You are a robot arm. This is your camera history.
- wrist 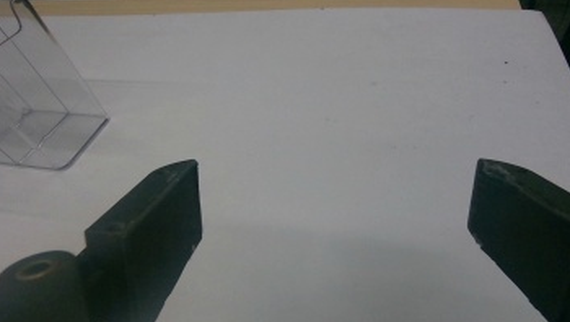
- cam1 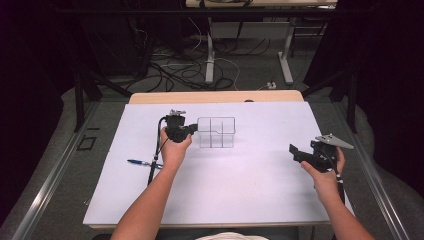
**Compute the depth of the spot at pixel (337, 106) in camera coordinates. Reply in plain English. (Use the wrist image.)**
Close to 0.26 metres.

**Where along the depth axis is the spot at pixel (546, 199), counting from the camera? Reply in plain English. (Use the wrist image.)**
Its depth is about 0.07 metres.

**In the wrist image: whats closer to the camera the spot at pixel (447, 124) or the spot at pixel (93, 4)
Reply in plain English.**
Pretty sure it's the spot at pixel (447, 124).

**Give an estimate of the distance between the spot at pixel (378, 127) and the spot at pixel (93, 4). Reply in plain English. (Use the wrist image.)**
My estimate is 0.50 metres.

